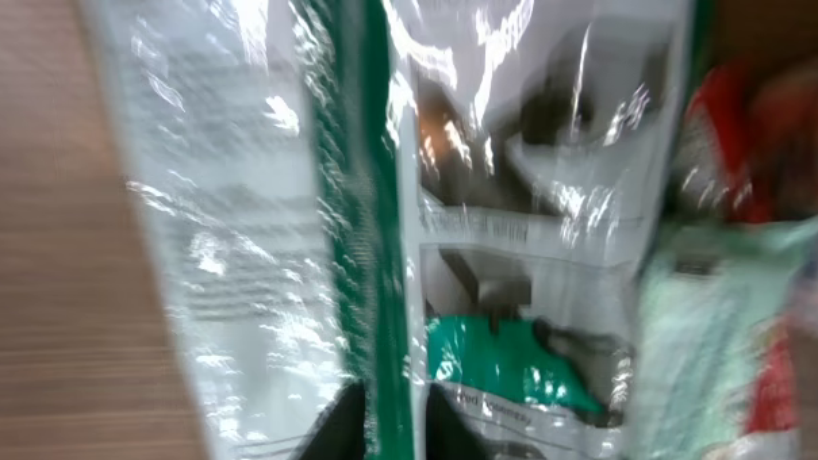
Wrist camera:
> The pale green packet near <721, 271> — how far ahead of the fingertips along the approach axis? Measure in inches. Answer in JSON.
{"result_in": 1.0}
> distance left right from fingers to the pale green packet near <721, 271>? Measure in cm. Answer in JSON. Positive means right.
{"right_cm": 8.2}
